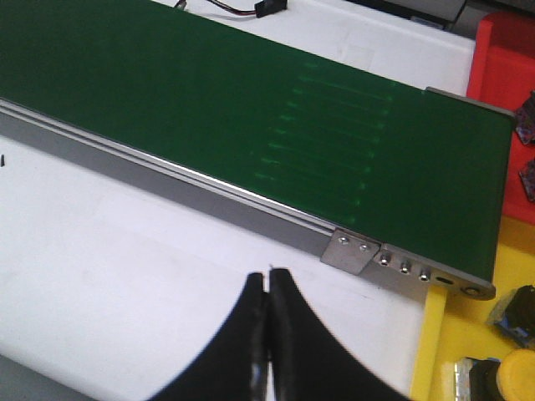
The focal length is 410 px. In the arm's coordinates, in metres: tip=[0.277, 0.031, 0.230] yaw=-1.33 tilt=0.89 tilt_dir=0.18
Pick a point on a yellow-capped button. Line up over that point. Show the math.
Yellow-capped button: at (515, 371)
Going straight down, the gripper lands at: (253, 383)
Gap right in the picture: about 0.153 m
Gap up in the picture: about -0.001 m
Picture right, in the arm's axes = (cos(yaw), sin(yaw)) = (cos(-1.33), sin(-1.33)) = (0.238, -0.971)
Picture up, in the arm's axes = (-sin(yaw), cos(yaw)) = (0.971, 0.238)
Move = gap right * picture right + gap up * picture up = 0.153 * (0.238, -0.971) + (-0.001) * (0.971, 0.238) = (0.035, -0.149) m
Goal = tip + move = (0.277, 0.031) + (0.035, -0.149) = (0.312, -0.118) m
Length of the move = sqrt(0.035^2 + (-0.149)^2) = 0.153 m
Lined up before the move (within 0.02 m)? 0.153 >= 0.02, so no
